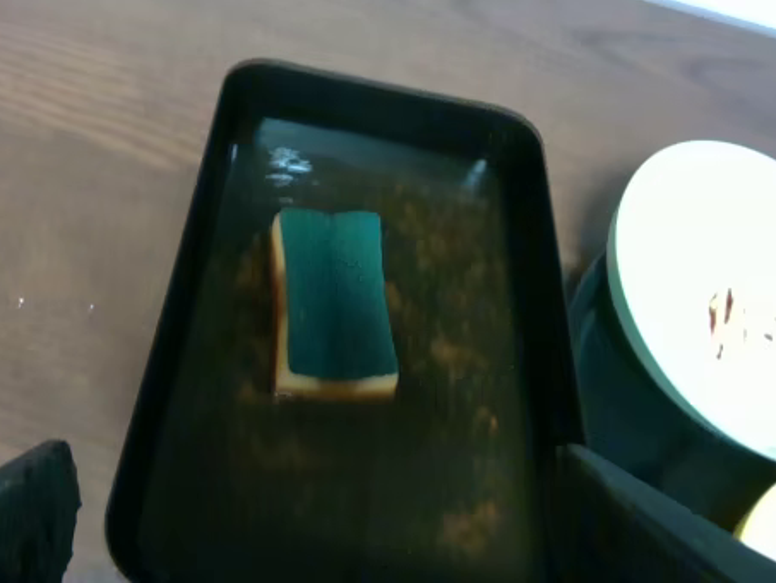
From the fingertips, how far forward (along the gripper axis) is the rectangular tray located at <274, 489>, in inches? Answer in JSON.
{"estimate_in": 4}
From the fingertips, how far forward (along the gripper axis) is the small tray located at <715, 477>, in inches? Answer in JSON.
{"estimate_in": 5}
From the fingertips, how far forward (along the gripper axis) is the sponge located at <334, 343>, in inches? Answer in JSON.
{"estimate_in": 6}
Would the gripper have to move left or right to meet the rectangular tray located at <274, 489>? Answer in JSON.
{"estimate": "left"}
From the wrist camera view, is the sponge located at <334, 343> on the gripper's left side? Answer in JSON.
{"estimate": false}
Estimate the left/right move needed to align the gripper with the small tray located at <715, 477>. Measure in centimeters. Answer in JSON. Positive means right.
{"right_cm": 20}
